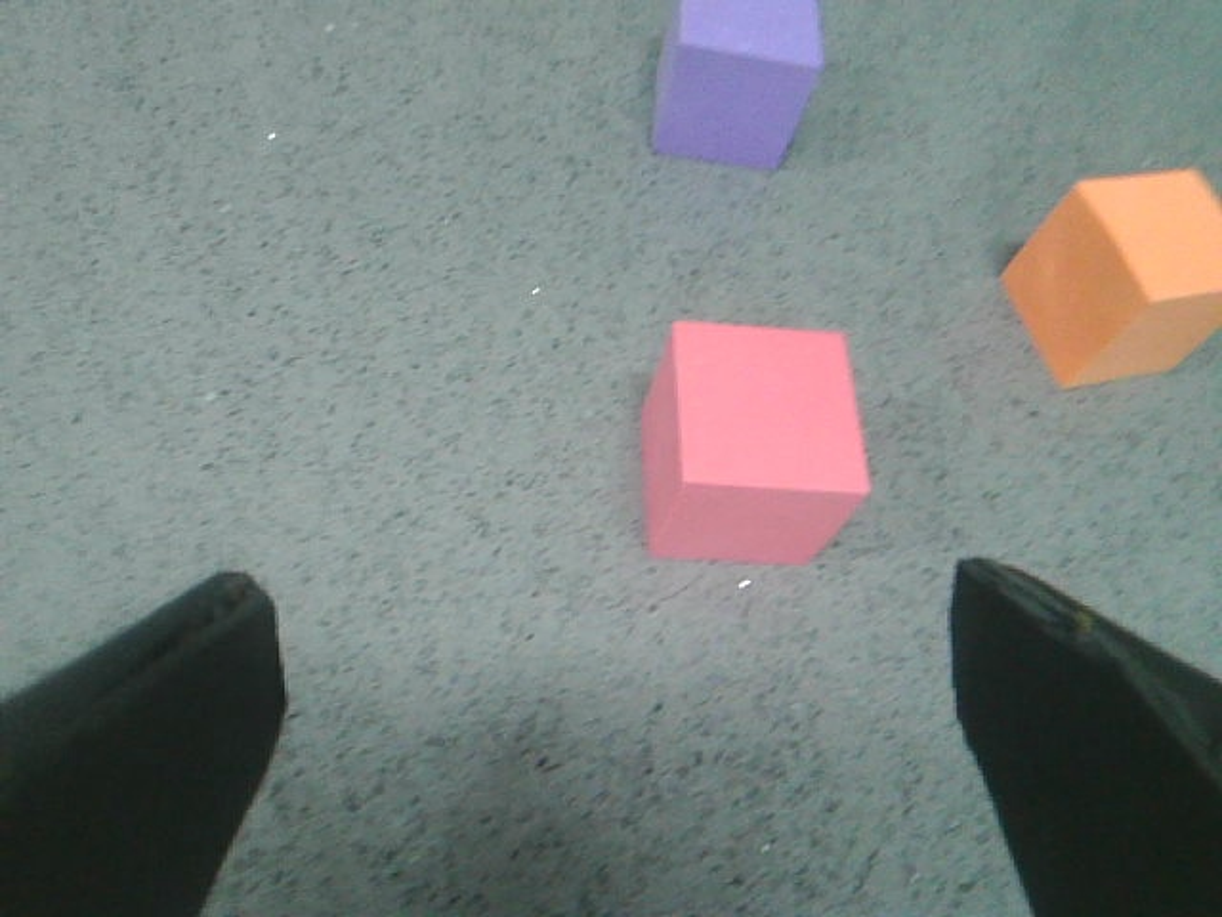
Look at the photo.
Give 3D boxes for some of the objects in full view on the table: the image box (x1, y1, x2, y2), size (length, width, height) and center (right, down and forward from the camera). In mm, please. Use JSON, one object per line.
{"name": "pink cube", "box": [642, 321, 871, 564], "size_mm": [62, 61, 61], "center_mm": [44, -2, 324]}

